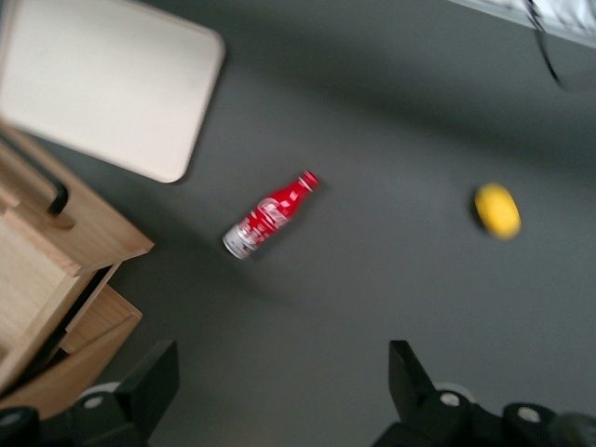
Is the distance from the camera to the surface at [432, 125] smaller than the distance from the camera to the surface at [203, 355]?
Yep.
Is the distance from the camera to the surface at [34, 230] smaller than the distance from the camera to the surface at [135, 269]?
Yep.
Distance, the surface at [243, 338] to the surface at [203, 355], in centimetres? Roughly is fine. Digits only.
9
Please tell me the depth of the surface at [137, 358] as seen from the camera. Report lengths in centimetres. Roughly is fine. Digits only.
70
Estimate the distance that separates the surface at [135, 269] and the surface at [137, 358]. Report lengths in centimetres. Roughly is fine. Digits only.
18
the depth at the surface at [82, 105], in centimetres? Roughly is fine. Digits only.
63
How much distance separates the camera from the surface at [243, 338], in centimetres? Roughly is fine. Digits only.
68
